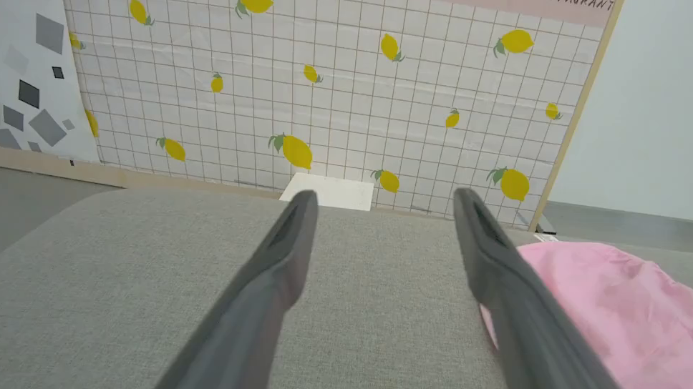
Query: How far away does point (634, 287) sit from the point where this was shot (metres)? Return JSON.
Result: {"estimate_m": 0.265}
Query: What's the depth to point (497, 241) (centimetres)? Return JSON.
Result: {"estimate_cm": 8.5}
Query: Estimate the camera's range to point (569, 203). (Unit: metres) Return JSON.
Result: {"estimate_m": 1.106}
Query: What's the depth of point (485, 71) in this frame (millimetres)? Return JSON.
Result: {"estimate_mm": 765}
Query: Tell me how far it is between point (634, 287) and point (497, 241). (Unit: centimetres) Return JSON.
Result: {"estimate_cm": 27.3}
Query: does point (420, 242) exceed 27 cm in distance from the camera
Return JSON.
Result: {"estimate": true}
